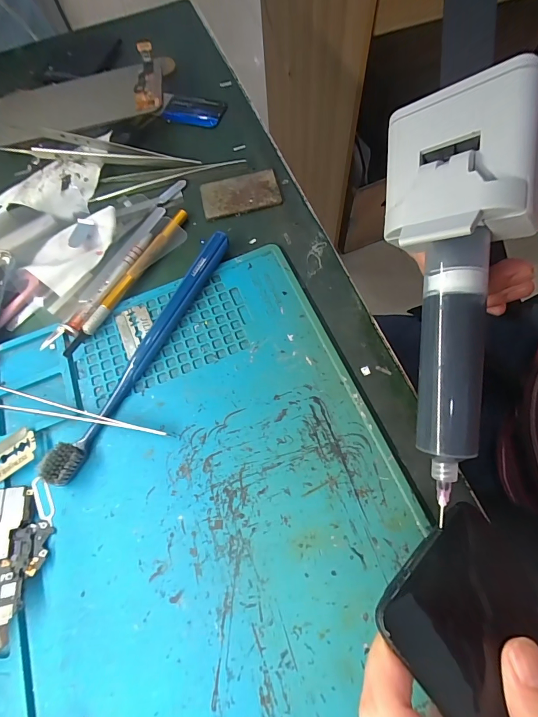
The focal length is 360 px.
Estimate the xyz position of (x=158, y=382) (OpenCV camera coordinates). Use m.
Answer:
(-0.070, 0.015, 0.227)

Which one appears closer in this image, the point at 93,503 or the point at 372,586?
the point at 372,586

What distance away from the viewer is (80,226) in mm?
271

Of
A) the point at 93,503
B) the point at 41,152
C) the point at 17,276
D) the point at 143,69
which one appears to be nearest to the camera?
the point at 93,503

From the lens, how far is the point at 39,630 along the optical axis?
17.9 centimetres

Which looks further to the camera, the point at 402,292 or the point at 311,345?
the point at 402,292

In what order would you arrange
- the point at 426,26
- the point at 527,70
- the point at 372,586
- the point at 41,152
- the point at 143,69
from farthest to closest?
the point at 426,26, the point at 143,69, the point at 41,152, the point at 372,586, the point at 527,70

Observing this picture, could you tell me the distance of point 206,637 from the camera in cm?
17.4

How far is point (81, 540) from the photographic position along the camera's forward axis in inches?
7.65

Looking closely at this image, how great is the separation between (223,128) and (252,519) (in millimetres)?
309

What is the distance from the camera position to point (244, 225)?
0.895 feet

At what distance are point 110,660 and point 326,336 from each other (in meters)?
0.20

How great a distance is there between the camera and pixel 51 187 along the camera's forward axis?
0.921ft

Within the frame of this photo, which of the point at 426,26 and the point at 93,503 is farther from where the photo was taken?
the point at 426,26

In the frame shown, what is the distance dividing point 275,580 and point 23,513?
0.14m

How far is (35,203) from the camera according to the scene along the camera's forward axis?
277 mm

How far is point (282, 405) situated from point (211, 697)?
14.1 centimetres

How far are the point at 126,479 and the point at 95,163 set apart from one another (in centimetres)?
24.9

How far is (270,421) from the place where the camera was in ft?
0.70

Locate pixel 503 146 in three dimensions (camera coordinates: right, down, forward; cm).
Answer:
(8.8, -7.9, 13.5)

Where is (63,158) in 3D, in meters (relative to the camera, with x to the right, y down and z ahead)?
(-0.164, -0.159, 0.286)

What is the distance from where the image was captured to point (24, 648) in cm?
17.5

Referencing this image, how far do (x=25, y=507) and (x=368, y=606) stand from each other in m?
0.19
